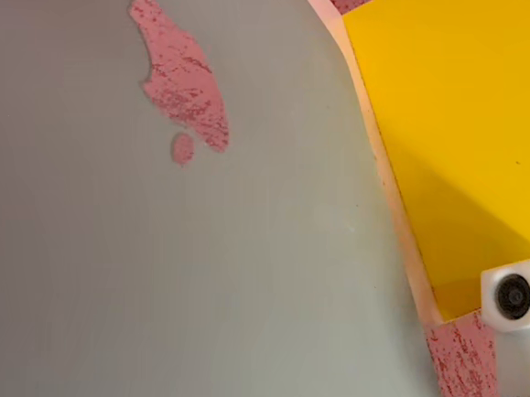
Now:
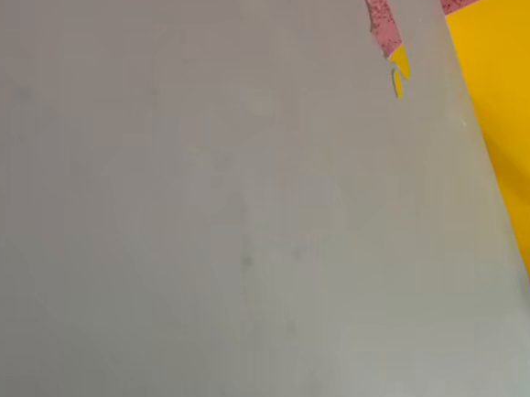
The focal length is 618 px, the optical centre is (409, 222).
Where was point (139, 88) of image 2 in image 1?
out of view
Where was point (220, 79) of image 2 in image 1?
out of view
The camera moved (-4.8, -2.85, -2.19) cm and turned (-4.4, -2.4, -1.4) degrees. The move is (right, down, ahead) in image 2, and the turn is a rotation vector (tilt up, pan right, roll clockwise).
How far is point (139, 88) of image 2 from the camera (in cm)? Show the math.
In image 1: out of view, so can't triangulate
Depth by eye: about 5.3 cm
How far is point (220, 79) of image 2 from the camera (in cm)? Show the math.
In image 1: out of view, so can't triangulate
Depth by eye: about 6.4 cm
